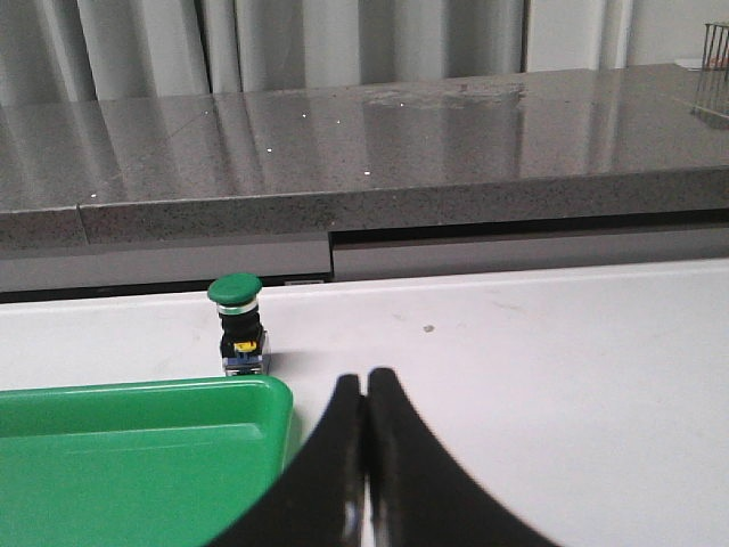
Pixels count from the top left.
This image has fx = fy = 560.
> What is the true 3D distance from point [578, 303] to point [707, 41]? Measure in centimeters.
78.5 cm.
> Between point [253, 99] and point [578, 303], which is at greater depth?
Point [253, 99].
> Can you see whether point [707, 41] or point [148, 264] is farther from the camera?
Point [707, 41].
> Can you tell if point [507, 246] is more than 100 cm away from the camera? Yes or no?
No.
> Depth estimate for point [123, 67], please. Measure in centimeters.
107.1 cm.
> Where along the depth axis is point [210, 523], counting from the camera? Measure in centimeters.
31.4 cm.
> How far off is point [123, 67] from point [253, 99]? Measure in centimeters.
29.2 cm.
